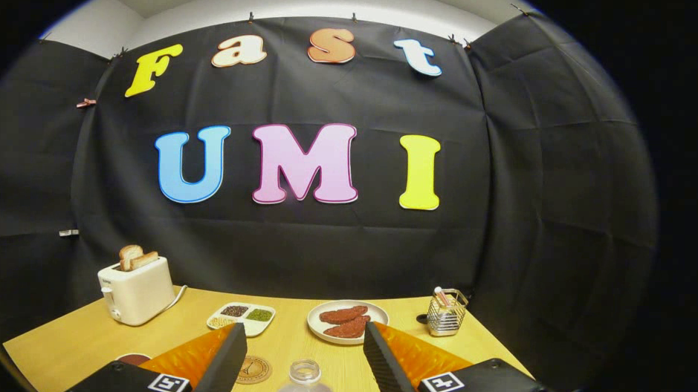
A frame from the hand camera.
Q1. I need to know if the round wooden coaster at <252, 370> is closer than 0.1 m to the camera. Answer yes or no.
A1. No

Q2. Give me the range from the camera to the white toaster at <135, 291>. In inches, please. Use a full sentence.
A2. The distance between the lens and the white toaster at <135, 291> is 14.1 in.

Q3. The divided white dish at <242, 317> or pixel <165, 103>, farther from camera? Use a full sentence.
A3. Comparing pixel <165, 103> and the divided white dish at <242, 317>, the more distant object is pixel <165, 103>.

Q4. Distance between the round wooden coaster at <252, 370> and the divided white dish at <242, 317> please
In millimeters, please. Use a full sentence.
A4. Going straight from the round wooden coaster at <252, 370> to the divided white dish at <242, 317> covers 215 mm.

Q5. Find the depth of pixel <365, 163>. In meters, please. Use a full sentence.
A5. Relative to the camera, pixel <365, 163> sits at a depth of 0.795 m.

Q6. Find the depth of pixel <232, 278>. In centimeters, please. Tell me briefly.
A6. Pixel <232, 278> lies at roughly 71.5 cm from the camera.

